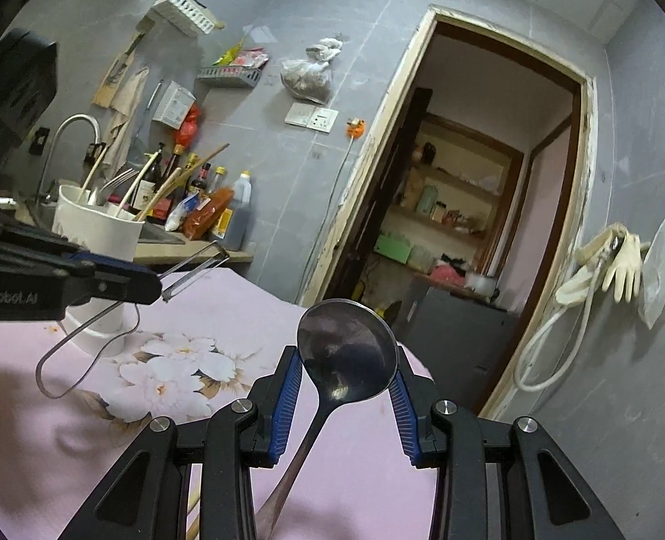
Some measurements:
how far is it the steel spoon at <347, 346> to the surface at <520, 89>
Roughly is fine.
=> Around 209 cm.
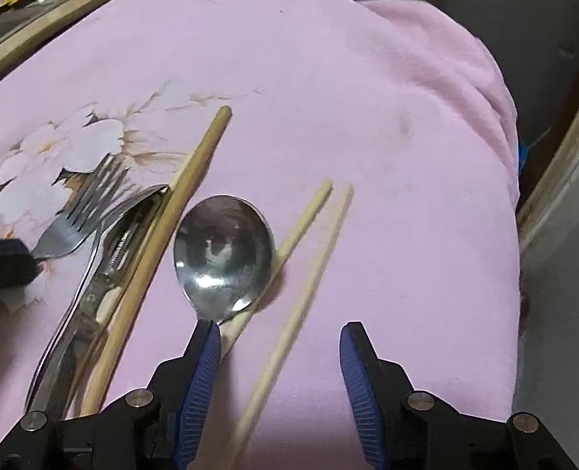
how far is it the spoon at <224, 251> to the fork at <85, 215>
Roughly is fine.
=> Around 9 cm.
